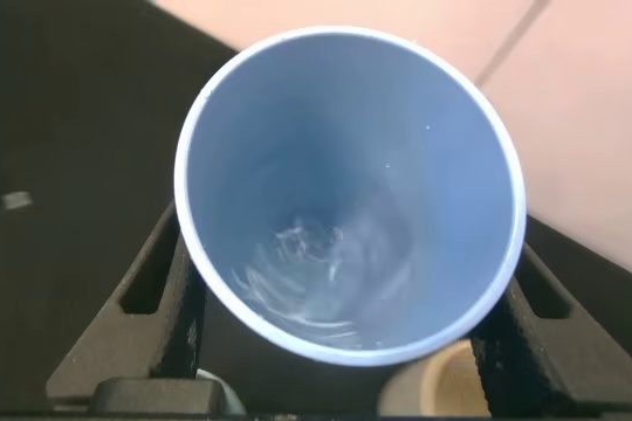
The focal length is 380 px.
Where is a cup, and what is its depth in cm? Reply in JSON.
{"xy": [347, 152], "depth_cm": 12.6}
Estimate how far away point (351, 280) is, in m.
0.141
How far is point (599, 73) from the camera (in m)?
0.326
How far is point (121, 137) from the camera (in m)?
0.374
